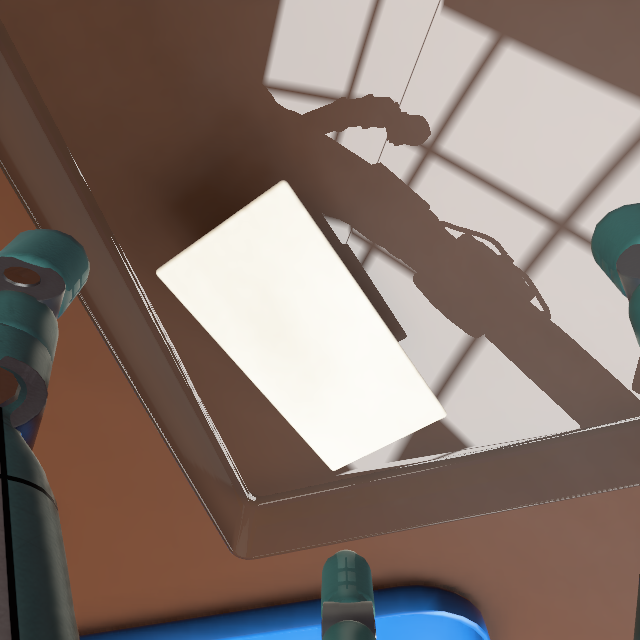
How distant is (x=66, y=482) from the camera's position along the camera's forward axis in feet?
1.061

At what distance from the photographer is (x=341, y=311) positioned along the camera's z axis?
0.205 metres

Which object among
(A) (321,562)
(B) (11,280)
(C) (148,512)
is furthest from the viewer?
(A) (321,562)

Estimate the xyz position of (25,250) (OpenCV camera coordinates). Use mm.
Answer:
(-65, -15, 101)

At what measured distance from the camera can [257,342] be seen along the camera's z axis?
8.36 inches

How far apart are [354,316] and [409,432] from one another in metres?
0.073

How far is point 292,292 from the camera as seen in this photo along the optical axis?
201mm

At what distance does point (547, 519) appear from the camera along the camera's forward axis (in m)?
0.334

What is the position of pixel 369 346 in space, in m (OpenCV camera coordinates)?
(0.023, 0.012, 0.213)

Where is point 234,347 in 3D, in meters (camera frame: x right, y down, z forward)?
(-0.040, 0.013, 0.214)

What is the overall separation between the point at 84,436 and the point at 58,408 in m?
0.026

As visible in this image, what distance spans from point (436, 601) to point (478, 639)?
0.076 metres

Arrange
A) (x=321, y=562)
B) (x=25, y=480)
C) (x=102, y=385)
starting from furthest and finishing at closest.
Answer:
(x=321, y=562) → (x=102, y=385) → (x=25, y=480)

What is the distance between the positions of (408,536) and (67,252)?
0.321m

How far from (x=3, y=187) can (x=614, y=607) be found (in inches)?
20.74

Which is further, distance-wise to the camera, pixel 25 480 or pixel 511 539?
pixel 511 539

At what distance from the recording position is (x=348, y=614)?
144 mm

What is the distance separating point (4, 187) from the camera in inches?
9.05

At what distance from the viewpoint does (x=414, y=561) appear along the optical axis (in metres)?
0.357

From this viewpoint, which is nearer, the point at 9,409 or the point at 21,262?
the point at 9,409

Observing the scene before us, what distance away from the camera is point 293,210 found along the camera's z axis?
0.604 feet

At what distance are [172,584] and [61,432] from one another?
167mm
